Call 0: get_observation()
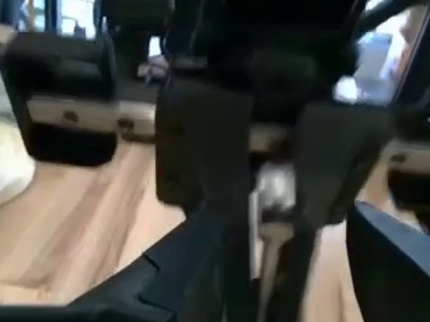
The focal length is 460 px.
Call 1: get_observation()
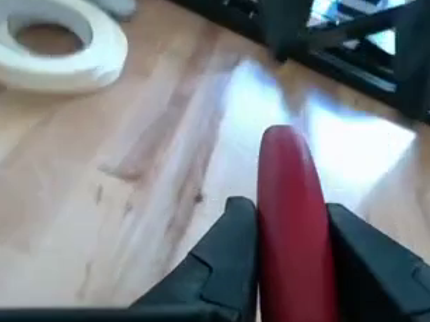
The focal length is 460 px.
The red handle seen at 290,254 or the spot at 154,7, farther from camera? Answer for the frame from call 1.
I'd go with the spot at 154,7.
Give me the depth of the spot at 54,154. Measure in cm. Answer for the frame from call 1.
That's 32.6 centimetres.
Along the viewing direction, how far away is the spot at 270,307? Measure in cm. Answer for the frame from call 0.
12.6 centimetres or so.
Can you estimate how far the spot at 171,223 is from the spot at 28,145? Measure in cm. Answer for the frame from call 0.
Around 24.2 centimetres, point to point.
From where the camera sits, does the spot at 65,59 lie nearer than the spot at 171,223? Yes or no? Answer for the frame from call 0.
Yes
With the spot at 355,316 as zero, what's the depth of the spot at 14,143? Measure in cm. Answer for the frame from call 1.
That's about 24.7 centimetres.
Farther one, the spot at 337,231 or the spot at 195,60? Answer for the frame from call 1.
The spot at 195,60 is more distant.
